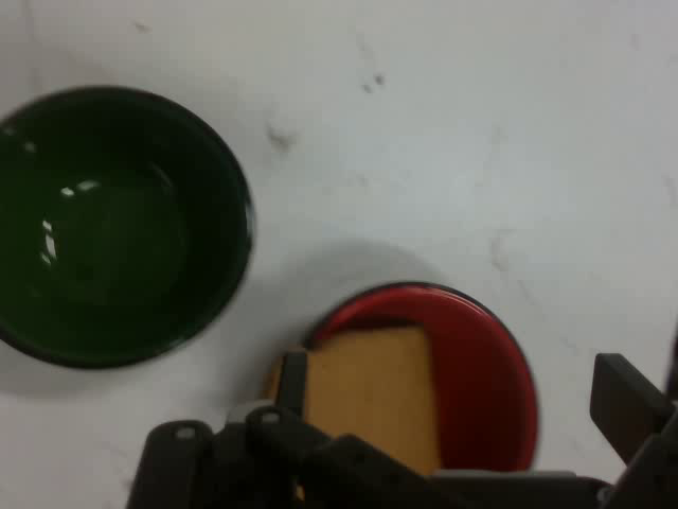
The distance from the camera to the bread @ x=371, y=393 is 33.9 centimetres.
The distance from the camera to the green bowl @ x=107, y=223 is 37.0 centimetres.
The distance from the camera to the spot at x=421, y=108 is 43.4 centimetres.
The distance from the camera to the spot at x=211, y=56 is 40.6 centimetres.
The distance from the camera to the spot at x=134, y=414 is 37.1 centimetres.
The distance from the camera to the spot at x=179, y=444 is 11.7 centimetres.
